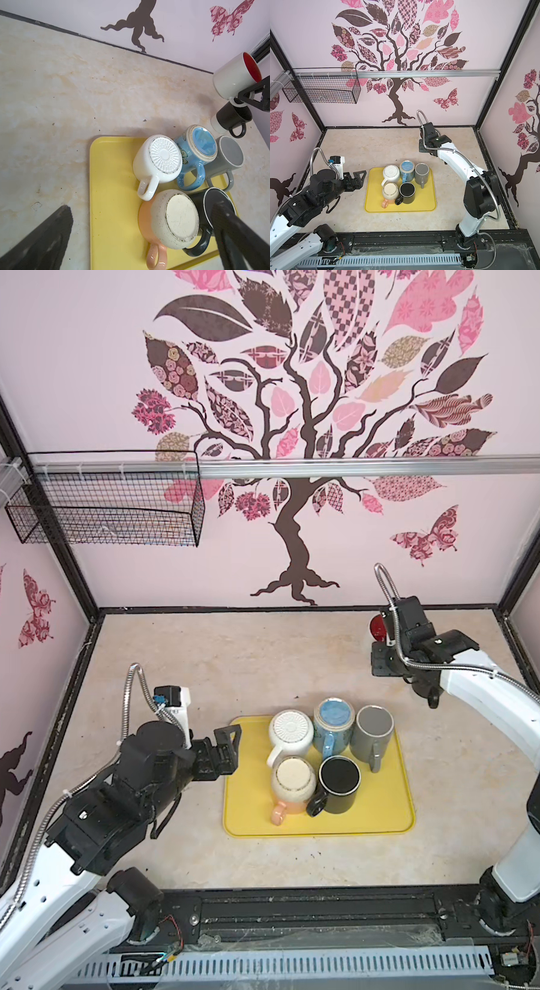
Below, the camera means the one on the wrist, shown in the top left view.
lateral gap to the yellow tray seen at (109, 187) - left: 2.5 inches
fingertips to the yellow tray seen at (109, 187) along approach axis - 6.9 inches
